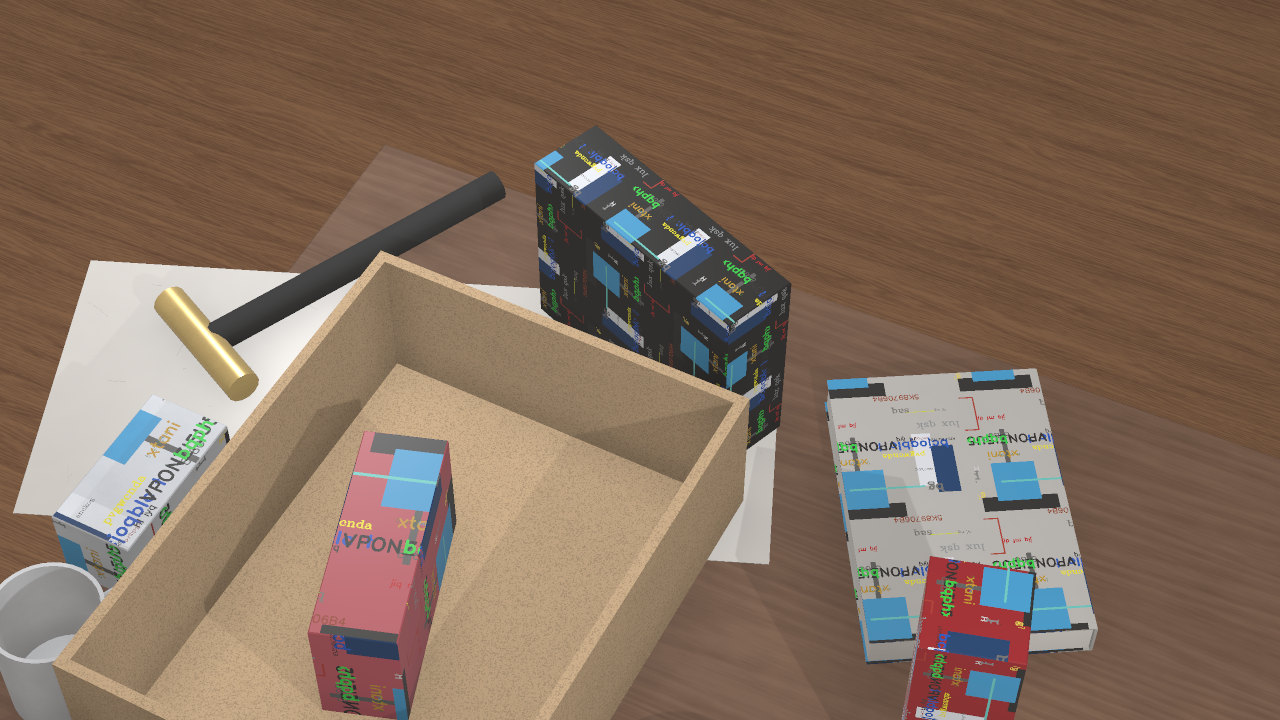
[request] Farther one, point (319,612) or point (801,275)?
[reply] Point (801,275)
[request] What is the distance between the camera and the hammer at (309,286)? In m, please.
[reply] 1.82 m
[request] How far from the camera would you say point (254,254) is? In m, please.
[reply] 2.73 m
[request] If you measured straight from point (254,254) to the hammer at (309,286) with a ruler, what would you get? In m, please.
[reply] 0.93 m
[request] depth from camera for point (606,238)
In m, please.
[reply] 1.68 m
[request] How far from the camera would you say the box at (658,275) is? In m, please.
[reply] 1.65 m
